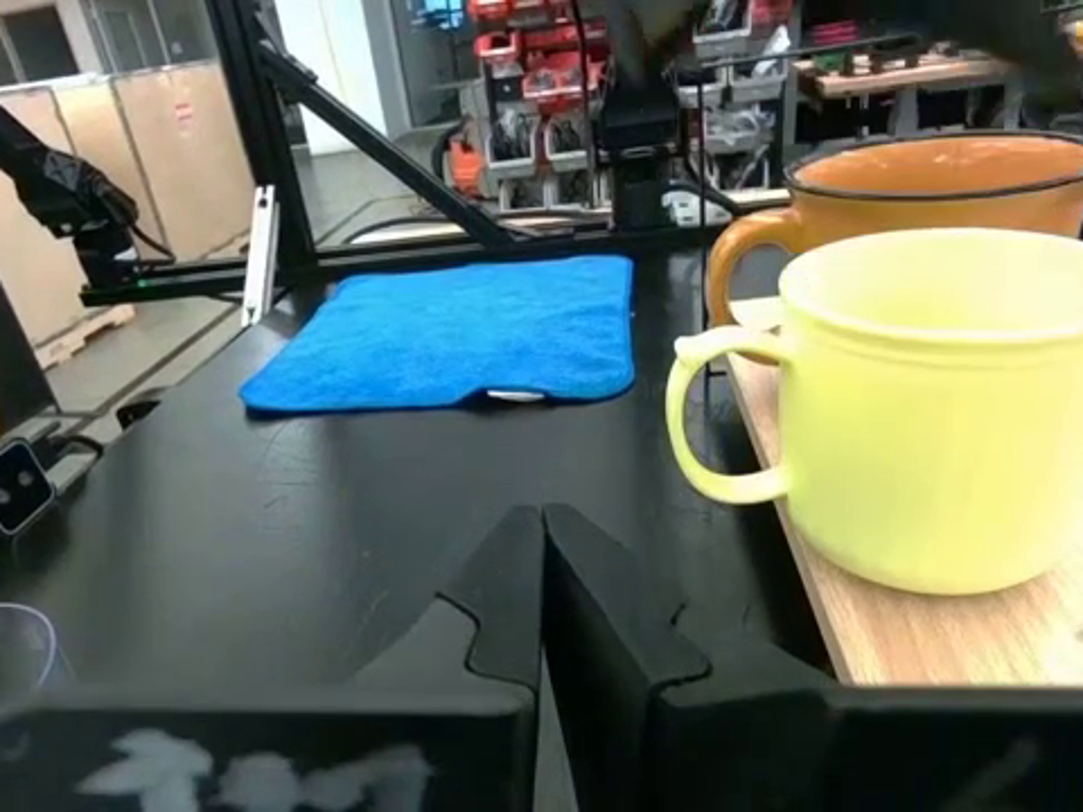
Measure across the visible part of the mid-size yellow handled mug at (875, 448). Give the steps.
True size ~ 11.4 cm
Endpoints: (839, 565), (942, 231)
Apparent size = sqrt((942 - 839)**2 + (565 - 231)**2) = 350 px
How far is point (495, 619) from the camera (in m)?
0.069
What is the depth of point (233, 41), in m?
0.674
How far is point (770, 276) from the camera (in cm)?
57.4
